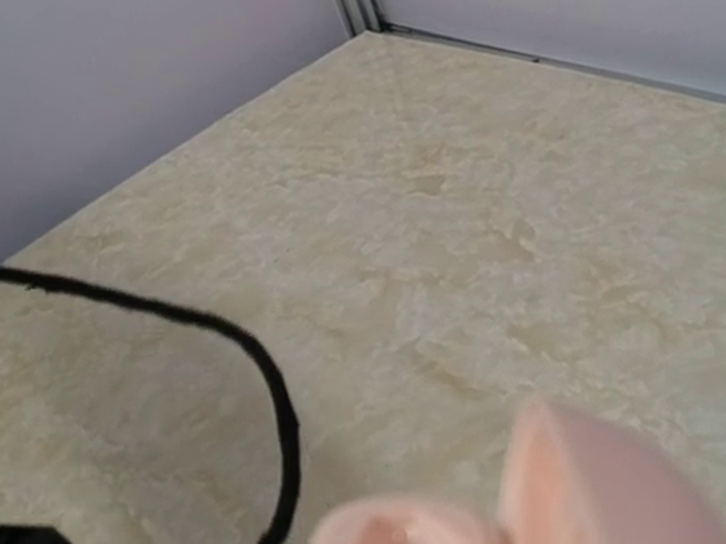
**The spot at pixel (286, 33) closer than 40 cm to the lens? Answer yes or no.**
No

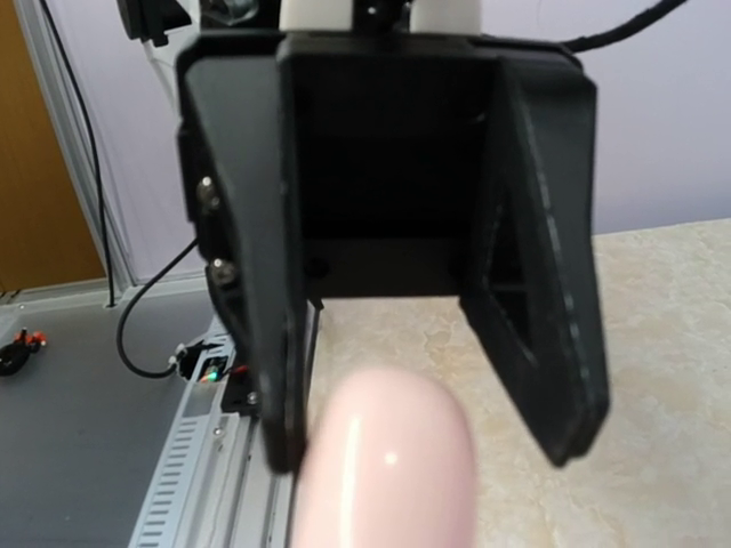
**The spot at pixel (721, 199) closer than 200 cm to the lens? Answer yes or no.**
Yes

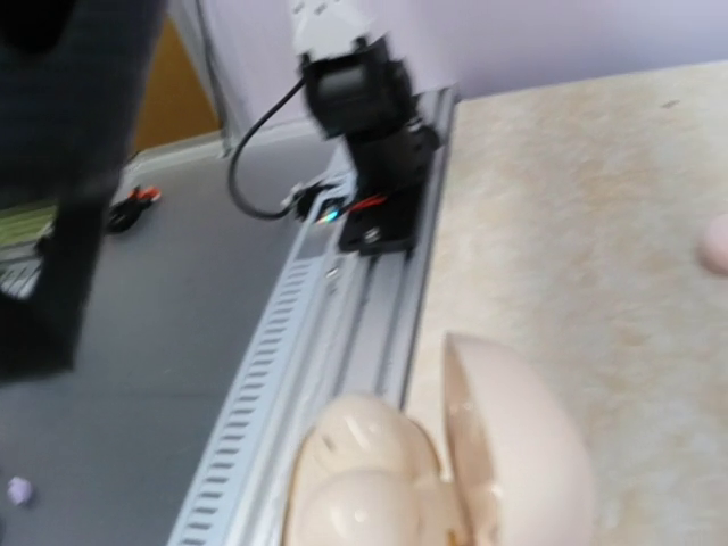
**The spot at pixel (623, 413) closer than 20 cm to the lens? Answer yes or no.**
No

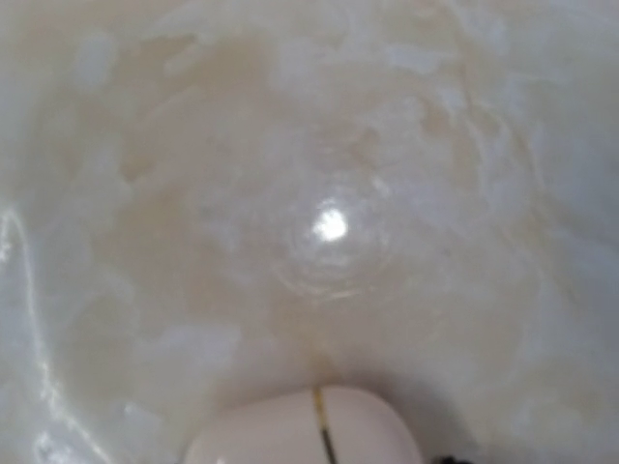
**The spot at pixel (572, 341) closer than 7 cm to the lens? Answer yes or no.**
No

